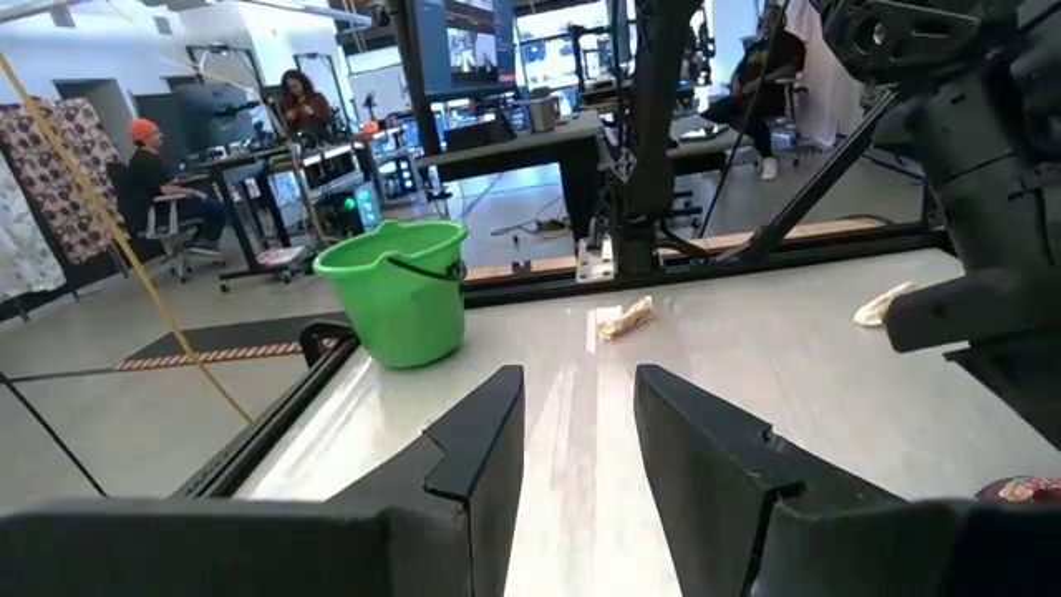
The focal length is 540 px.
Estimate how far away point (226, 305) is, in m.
3.76
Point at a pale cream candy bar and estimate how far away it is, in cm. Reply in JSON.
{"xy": [614, 329], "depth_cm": 57.9}
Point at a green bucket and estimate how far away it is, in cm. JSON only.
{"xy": [392, 267], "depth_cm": 52.3}
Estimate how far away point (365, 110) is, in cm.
472.8
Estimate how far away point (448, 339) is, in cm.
59.5
